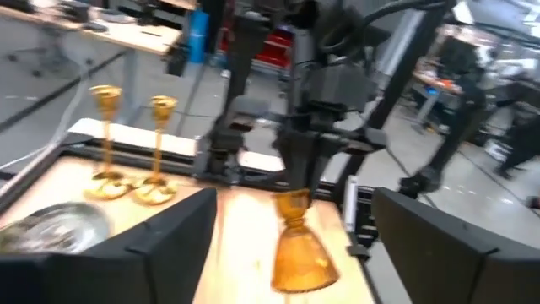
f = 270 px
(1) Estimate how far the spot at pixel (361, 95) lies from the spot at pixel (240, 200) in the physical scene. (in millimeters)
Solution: About 533 mm.
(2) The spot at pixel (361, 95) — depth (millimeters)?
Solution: About 258 mm.
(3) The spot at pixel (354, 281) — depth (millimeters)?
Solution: About 606 mm.
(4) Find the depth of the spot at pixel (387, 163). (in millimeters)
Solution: About 3462 mm.
